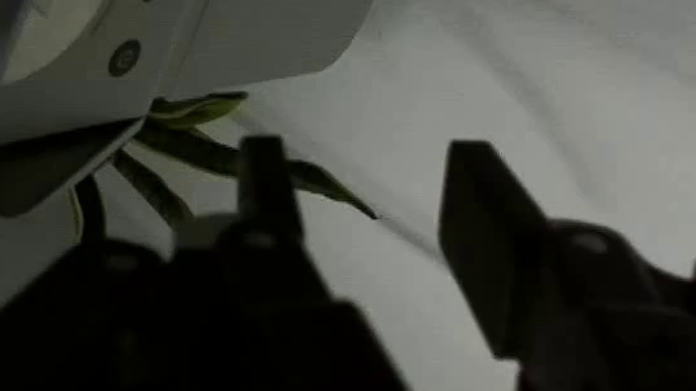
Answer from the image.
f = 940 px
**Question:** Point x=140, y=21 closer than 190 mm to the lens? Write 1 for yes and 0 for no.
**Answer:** 0

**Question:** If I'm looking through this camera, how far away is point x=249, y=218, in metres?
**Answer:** 0.133 m

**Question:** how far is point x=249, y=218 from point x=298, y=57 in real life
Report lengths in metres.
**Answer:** 0.282 m

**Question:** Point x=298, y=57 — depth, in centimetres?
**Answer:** 40.7 cm

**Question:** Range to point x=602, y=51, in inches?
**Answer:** 26.5 in

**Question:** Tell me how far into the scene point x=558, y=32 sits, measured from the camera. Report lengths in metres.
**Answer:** 0.685 m

